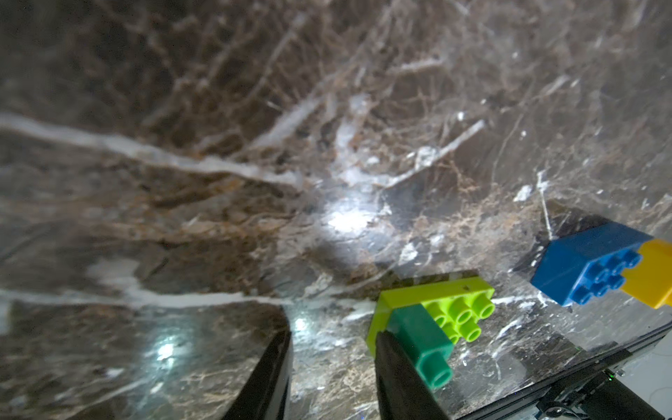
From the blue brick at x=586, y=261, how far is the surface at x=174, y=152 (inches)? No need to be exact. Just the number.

8

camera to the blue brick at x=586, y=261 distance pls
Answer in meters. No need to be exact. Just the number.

0.13

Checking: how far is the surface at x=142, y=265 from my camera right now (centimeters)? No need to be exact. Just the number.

6

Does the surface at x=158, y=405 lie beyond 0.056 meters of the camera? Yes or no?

yes

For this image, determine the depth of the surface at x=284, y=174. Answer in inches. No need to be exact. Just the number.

3

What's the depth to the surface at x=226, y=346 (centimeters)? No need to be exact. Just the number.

9

